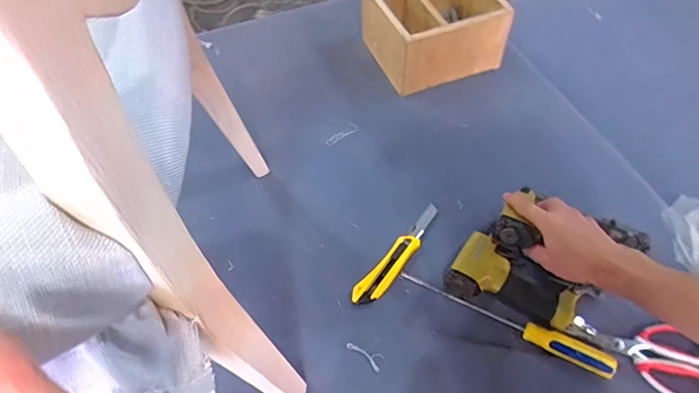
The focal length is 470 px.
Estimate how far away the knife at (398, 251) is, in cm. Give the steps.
Edges: (438, 210), (353, 303)
Actual span parallel to the image plane ≈ 19.5 cm
Span in the image = √((438 − 353)² + (303 − 210)²) = 126 px
Distance from the camera = focal length × actual span / span in the image = 470 × 19.5 / 126 = 72.7 cm
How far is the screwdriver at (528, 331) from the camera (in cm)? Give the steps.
Edges: (401, 273), (617, 371)
Actual span parallel to the image plane ≈ 33.3 cm
Span in the image = √((617 − 401)² + (371 − 273)²) = 237 px
Distance from the camera = focal length × actual span / span in the image = 470 × 33.3 / 237 = 66.0 cm
